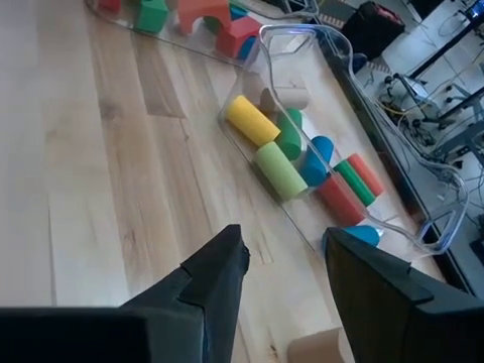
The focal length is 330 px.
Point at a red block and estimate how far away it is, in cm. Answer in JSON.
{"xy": [244, 26], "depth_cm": 43.4}
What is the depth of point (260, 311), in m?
0.27
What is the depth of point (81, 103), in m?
0.28
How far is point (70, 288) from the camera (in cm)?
21.0
